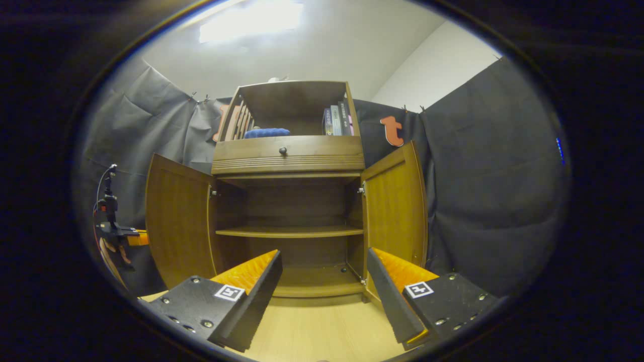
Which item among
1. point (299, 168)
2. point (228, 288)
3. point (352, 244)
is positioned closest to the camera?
point (228, 288)

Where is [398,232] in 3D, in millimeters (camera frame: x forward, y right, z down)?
(321, 170, 121)

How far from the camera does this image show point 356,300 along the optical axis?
46.5 cm

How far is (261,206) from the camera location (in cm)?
78.5

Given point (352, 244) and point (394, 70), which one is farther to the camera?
point (394, 70)

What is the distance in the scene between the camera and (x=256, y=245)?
0.75 m

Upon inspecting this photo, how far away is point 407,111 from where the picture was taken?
1.16 m

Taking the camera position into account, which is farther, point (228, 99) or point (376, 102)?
point (376, 102)

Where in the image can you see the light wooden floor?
[322,332]

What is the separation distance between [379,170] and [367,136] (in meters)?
0.72

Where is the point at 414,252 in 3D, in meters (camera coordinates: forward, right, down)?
(0.250, 0.179, 0.149)

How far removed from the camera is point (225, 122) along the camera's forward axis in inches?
21.87

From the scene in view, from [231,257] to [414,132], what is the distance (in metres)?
1.51

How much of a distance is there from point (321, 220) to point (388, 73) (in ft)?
7.97

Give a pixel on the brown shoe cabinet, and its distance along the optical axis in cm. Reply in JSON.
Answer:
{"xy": [289, 156], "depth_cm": 52.7}

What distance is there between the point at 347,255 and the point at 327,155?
603mm

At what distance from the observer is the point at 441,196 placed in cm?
90.0

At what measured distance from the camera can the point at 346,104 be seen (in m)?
0.71
